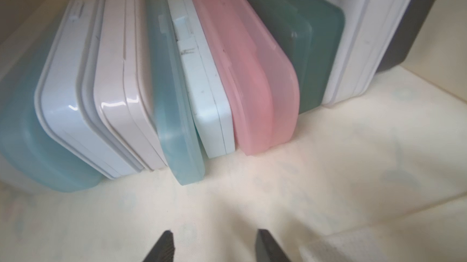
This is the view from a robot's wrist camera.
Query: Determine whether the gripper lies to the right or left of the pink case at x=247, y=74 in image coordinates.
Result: left
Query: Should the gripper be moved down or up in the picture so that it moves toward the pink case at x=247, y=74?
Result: up
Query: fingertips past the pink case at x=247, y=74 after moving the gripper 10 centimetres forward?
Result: Yes
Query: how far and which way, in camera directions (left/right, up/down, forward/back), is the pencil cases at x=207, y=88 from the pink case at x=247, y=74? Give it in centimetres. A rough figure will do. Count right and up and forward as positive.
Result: [-3, -1, 1]
